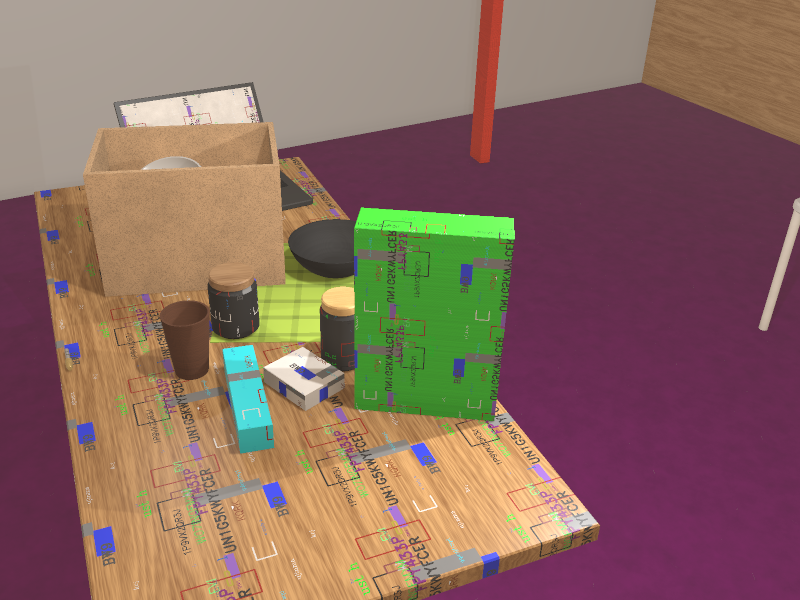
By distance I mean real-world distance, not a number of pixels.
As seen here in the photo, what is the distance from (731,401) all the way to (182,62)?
2.546m

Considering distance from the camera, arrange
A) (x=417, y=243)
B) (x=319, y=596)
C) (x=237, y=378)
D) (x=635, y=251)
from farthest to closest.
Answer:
(x=635, y=251)
(x=237, y=378)
(x=417, y=243)
(x=319, y=596)

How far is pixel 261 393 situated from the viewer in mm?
1146

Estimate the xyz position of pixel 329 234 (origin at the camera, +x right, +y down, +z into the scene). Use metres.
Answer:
(-0.130, -0.121, 1.563)

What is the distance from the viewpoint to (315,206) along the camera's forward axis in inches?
68.27

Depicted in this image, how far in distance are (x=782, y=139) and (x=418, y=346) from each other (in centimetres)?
381.9

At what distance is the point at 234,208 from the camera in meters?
1.376

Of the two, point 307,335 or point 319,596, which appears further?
point 307,335

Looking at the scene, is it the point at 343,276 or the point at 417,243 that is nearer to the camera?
the point at 417,243

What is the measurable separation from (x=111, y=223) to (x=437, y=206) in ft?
7.481

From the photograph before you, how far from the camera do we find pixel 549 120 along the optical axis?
175.17 inches

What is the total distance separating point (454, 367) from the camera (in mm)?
1131

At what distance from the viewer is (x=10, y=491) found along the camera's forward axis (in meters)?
2.091

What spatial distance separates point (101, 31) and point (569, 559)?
8.810ft

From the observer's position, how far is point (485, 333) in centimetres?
109.8

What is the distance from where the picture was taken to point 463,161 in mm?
3948

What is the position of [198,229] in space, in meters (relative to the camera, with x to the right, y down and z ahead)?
(-0.329, -0.115, 1.384)
